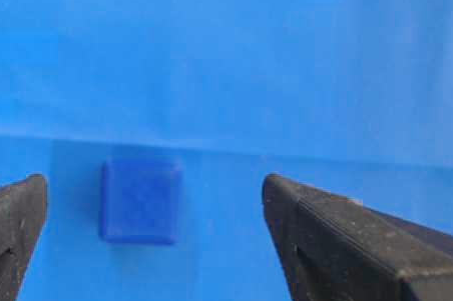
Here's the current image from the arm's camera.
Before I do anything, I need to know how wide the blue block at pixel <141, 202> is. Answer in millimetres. about 37 mm
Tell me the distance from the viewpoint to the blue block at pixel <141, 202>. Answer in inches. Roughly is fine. about 12 in
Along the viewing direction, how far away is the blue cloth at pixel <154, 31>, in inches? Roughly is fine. about 13 in
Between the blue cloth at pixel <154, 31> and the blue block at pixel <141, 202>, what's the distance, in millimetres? about 96 mm
